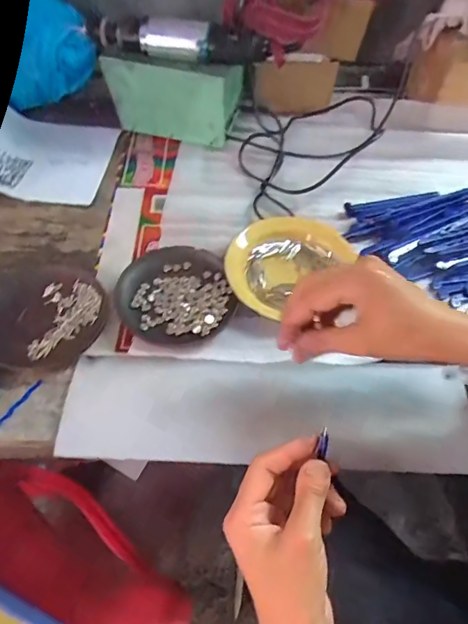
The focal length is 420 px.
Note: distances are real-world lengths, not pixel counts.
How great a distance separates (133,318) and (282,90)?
40.3cm

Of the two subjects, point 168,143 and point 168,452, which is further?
point 168,143

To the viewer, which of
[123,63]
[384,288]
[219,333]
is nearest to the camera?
[384,288]

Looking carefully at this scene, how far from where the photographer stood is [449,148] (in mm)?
533

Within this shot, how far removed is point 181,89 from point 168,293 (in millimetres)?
251

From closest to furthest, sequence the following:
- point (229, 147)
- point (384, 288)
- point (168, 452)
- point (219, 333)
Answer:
point (384, 288) < point (168, 452) < point (219, 333) < point (229, 147)

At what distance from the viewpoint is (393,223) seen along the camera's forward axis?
0.472 meters

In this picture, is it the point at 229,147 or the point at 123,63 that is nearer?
the point at 123,63

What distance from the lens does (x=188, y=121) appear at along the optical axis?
20.83 inches

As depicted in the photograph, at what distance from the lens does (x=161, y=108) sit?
0.523 metres

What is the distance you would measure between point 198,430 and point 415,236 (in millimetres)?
308

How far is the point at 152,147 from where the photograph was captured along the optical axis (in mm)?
558

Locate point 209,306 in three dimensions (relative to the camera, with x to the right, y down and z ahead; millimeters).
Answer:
(-24, -6, 410)

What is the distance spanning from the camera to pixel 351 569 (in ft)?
1.363

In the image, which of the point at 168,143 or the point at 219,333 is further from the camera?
the point at 168,143

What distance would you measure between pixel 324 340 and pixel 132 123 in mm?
414

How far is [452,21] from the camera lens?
496 mm

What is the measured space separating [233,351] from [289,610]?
19.8 centimetres

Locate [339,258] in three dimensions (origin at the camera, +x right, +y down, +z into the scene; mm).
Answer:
(113, -58, 454)

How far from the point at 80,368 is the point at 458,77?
1.740ft

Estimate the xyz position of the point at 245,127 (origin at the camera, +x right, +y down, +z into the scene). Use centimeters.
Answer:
(1.5, -24.5, 56.4)

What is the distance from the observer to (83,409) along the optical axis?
1.180ft

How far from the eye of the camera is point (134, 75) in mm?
495
